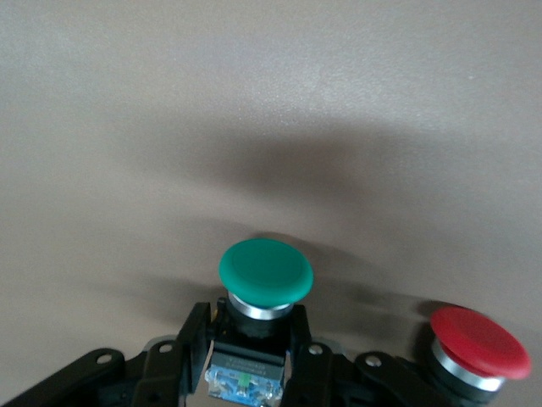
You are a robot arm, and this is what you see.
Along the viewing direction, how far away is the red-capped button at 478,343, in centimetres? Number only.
13.4
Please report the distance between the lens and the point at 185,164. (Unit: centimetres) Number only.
16.4
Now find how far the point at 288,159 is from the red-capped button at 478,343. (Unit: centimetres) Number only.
11.2
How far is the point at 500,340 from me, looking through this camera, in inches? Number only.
5.4
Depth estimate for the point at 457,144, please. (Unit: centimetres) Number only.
14.2
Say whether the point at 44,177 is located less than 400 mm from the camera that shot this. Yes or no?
yes
